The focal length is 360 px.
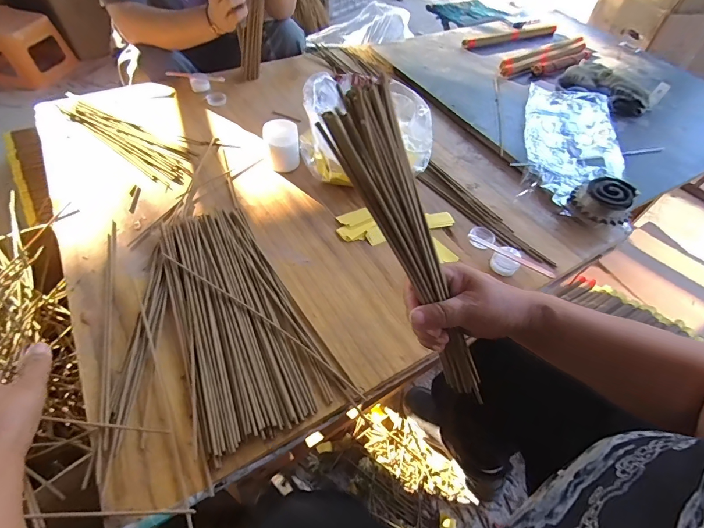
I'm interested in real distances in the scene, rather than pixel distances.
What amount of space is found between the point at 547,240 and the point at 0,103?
6.368ft

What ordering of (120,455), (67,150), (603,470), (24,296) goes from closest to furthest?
(603,470) < (120,455) < (24,296) < (67,150)

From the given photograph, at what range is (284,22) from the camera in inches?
34.08

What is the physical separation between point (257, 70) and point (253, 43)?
1.98 inches

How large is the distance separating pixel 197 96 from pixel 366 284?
1.837ft

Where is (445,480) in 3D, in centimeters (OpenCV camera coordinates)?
(18.9, 43.5, 71.8)

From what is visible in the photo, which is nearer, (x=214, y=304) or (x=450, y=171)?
(x=214, y=304)

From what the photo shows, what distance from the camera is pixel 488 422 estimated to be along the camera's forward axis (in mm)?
663

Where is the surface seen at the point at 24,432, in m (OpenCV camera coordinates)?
(-0.253, 0.130, 0.275)

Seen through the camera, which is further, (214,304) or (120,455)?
(214,304)

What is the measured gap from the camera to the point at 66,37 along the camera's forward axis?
1543mm

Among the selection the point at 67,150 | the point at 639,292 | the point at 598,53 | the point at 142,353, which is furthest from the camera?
the point at 639,292

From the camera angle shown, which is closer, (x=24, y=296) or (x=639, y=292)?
(x=24, y=296)

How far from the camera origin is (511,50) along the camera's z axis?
897mm

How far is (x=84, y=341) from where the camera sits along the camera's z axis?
40.5cm

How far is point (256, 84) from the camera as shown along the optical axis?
0.77 metres

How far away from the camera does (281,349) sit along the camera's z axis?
40.7 centimetres

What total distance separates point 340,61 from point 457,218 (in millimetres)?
537

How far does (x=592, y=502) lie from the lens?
8.62 inches

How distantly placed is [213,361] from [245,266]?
12.6cm

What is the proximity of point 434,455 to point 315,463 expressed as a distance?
24.8cm

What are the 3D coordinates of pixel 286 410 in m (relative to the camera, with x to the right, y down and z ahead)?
(-0.068, 0.152, 0.369)

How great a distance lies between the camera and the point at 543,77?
2.700 ft
